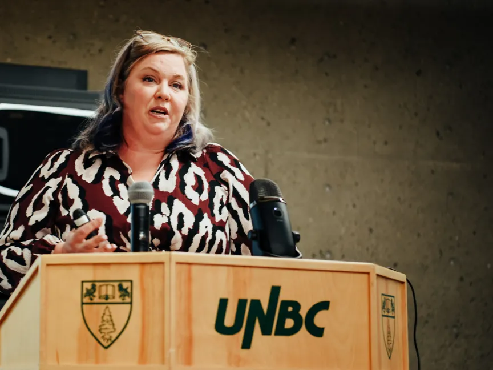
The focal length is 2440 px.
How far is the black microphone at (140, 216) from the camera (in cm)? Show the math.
Opposite edges: (140, 181), (140, 251)
Real size across the line of sight ≈ 13.0 cm
Size in pixels = 251 − 181 = 70 px
Depth = focal length × real size / size in pixels = 2440 × 13.0 / 70 = 453.1 cm
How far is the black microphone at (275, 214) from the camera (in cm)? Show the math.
Opposite edges: (269, 179), (268, 256)
Real size across the line of sight ≈ 14.6 cm
Size in pixels = √((269 − 268)² + (256 − 179)²) = 77 px
Depth = focal length × real size / size in pixels = 2440 × 14.6 / 77 = 462.6 cm
